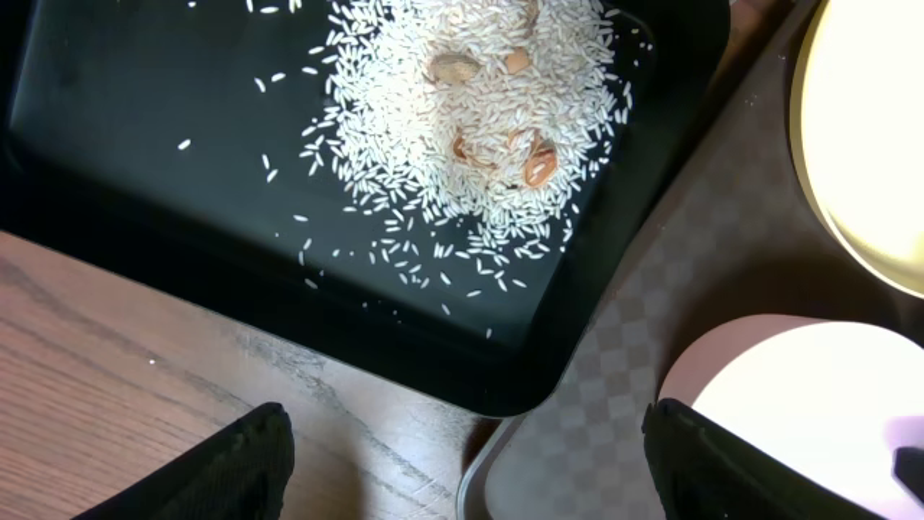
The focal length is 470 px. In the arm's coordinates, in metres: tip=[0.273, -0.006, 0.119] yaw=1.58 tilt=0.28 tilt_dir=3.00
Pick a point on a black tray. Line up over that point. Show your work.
Black tray: at (130, 71)
Where the gripper would land: (451, 284)
Offset right in the image ~ -0.137 m
Offset up in the image ~ 0.092 m
Image right, in the arm's axes = (cos(yaw), sin(yaw)) = (cos(1.58), sin(1.58)) = (-0.009, 1.000)
Image up, in the arm's axes = (-sin(yaw), cos(yaw)) = (-1.000, -0.009)
Move = offset right * image right + offset up * image up = -0.137 * (-0.009, 1.000) + 0.092 * (-1.000, -0.009) = (-0.091, -0.138) m
Goal = tip + move = (0.273, -0.006) + (-0.091, -0.138) = (0.182, -0.144) m
Length of the move = sqrt((-0.091)**2 + (-0.138)**2) = 0.165 m
Already lined up (within 0.02 m)? 0.165 >= 0.02, so no
